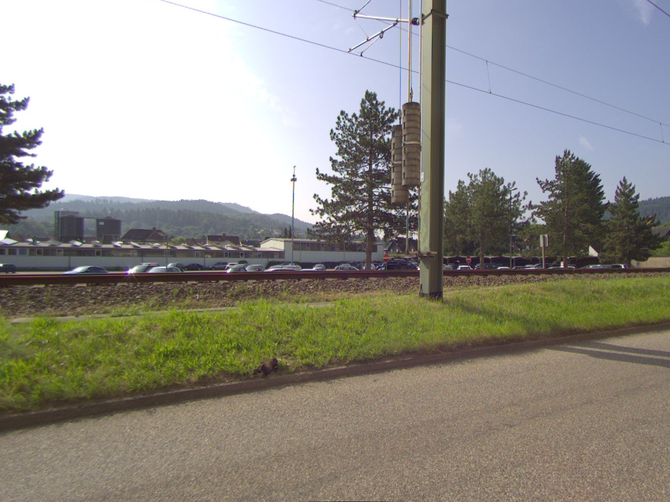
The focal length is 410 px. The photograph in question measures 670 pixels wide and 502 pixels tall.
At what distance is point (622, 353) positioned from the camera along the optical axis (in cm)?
621

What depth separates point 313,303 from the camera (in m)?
7.26

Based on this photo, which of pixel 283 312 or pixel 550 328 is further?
pixel 550 328

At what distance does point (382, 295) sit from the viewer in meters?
8.57

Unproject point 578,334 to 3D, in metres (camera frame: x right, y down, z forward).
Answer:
(4.56, 1.50, 7.51)

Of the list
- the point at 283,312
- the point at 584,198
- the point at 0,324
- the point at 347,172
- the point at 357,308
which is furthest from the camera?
the point at 584,198

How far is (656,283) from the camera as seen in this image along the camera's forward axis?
40.3 ft

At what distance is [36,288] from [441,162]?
26.2 ft

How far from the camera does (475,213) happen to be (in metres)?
30.3

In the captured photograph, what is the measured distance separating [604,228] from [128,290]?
41.9 metres

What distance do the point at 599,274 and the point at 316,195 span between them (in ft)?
68.7

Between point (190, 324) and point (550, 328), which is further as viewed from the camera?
point (550, 328)

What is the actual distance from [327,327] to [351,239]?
24539 millimetres

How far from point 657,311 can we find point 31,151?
1000 inches

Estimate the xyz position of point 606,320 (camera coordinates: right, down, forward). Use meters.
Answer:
(5.57, 1.37, 8.23)

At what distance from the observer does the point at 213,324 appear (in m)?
5.69

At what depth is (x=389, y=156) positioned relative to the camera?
846 cm

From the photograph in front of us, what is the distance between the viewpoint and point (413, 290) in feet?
30.7

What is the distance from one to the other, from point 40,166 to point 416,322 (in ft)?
66.2

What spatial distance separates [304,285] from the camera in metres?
9.08

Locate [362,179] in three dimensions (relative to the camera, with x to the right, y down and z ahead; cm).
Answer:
(195, -476, 2854)

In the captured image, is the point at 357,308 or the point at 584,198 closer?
the point at 357,308

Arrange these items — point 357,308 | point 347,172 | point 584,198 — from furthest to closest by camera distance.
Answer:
point 584,198 > point 347,172 > point 357,308
